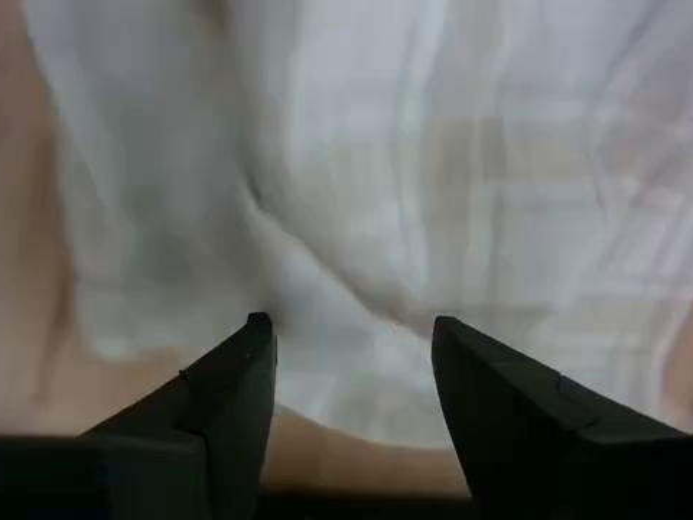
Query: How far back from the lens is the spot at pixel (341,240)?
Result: About 16.0 centimetres from the camera.
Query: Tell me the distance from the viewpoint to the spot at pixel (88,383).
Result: 14.5 centimetres from the camera.
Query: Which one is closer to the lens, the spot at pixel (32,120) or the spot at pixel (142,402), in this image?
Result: Should be the spot at pixel (142,402).
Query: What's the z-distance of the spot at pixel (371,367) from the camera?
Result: Close to 17.9 centimetres.
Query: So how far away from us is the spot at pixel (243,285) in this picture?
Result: That's 15.3 centimetres.
